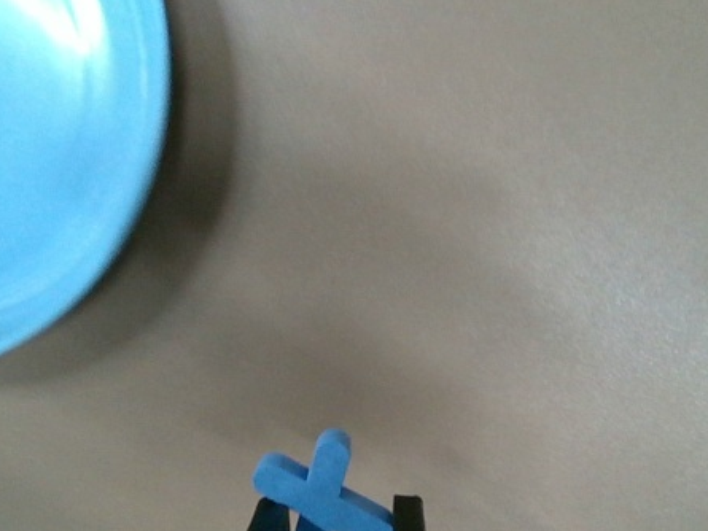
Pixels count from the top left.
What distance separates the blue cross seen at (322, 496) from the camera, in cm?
13.9 centimetres
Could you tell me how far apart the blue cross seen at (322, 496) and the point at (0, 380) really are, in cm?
14.8 centimetres
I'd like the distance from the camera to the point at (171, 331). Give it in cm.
21.3 centimetres
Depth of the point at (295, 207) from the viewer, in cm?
20.5 centimetres
